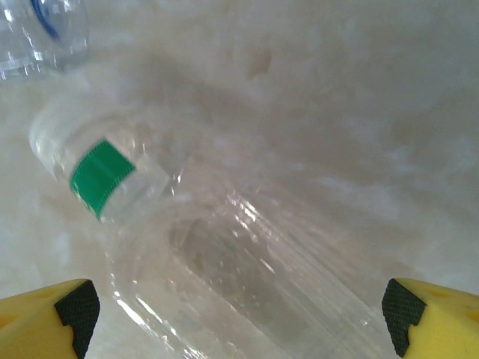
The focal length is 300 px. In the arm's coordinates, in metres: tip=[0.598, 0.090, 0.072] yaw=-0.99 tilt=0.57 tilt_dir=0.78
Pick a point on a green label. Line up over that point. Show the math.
Green label: at (102, 170)
Spot straight below the gripper: (254, 264)
Gap right in the picture ≈ -0.053 m
Gap up in the picture ≈ 0.041 m
Picture right, in the arm's axes = (cos(yaw), sin(yaw)) = (cos(-0.99), sin(-0.99)) = (0.549, -0.836)
Picture up, in the arm's axes = (-sin(yaw), cos(yaw)) = (0.836, 0.549)
Move = gap right × picture right + gap up × picture up = -0.053 × (0.549, -0.836) + 0.041 × (0.836, 0.549) = (0.005, 0.067) m
Goal = tip + move = (0.598, 0.090) + (0.005, 0.067) = (0.603, 0.157) m
Length of the move = √(0.005² + 0.067²) = 0.067 m
Lined up already (within 0.02 m)? 0.067 ≥ 0.02, so no
